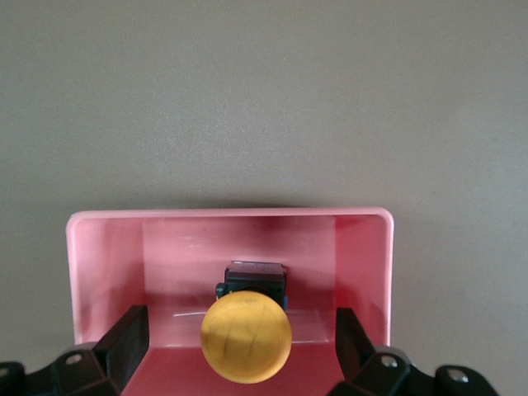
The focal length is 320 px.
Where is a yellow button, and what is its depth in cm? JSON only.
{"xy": [246, 330], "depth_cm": 13.0}
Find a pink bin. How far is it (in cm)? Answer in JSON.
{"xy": [158, 259], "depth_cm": 20.9}
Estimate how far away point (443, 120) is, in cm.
21.1
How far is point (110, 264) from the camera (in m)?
0.17
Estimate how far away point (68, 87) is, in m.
0.20
